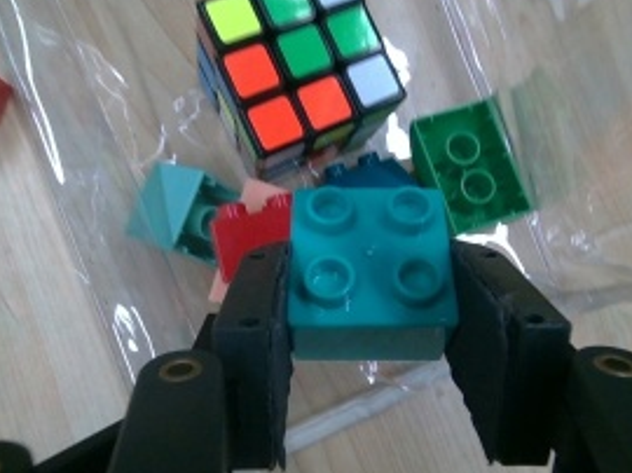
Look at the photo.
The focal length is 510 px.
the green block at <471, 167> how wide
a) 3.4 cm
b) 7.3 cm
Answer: a) 3.4 cm
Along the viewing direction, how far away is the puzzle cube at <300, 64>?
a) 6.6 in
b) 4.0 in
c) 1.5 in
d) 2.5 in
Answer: a) 6.6 in
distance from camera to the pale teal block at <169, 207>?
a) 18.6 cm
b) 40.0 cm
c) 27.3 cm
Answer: a) 18.6 cm
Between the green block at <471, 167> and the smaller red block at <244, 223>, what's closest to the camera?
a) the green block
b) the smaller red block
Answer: b) the smaller red block
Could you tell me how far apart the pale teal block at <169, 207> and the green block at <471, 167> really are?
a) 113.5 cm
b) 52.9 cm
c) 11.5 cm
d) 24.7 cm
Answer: c) 11.5 cm
